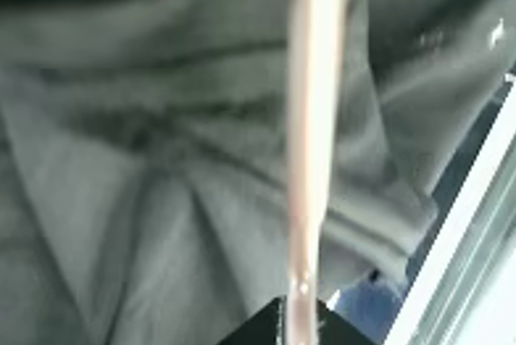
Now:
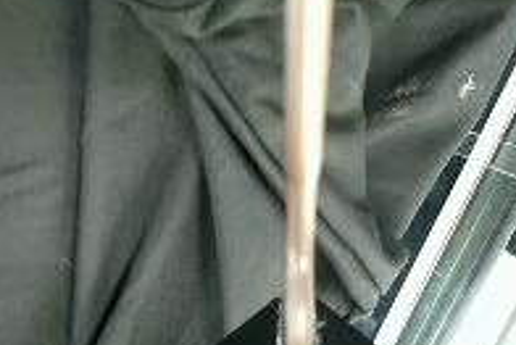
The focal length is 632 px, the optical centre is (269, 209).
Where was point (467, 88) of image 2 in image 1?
[497, 34]
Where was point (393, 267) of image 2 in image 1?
[418, 232]
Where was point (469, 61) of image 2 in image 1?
[498, 5]
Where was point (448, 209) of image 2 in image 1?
[483, 159]
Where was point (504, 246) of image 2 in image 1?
out of view
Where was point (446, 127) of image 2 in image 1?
[474, 78]
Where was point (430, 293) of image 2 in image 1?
[465, 248]
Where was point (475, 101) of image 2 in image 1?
[506, 48]
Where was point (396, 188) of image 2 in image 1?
[422, 144]
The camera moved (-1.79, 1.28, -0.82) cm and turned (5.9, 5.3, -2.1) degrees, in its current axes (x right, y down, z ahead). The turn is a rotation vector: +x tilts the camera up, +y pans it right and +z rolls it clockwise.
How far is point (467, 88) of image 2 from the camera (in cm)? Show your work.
Match in image 1: (497, 34)
Lens distortion: small
Corrected for the turn = (497, 34) rotated by (-5.9, -5.3, 2.1) degrees = (433, 113)
Parallax in x = 433 - 467 = -34 px
Pixels from centre = 433 - 269 = 164 px
Depth = (focal length * move right - pixels from centre * move ahead) / parallax = (632 * (-1.79) - 164 * (-0.82)) / (-34) = (-1131.28 - (-134.48)) / (-34) = -996.8 / (-34) = 29.3 cm
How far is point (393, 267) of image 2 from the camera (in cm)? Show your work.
Match in image 1: (418, 232)
Lens distortion: small
Corrected for the turn = (418, 232) rotated by (-5.9, -5.3, 2.1) degrees = (356, 301)
Parallax in x = 356 - 393 = -37 px
Pixels from centre = 356 - 269 = 87 px
Depth = (focal length * move right - pixels from centre * move ahead) / parallax = (632 * (-1.79) - 87 * (-0.82)) / (-37) = (-1131.28 - (-71.34)) / (-37) = -1059.94 / (-37) = 28.6 cm
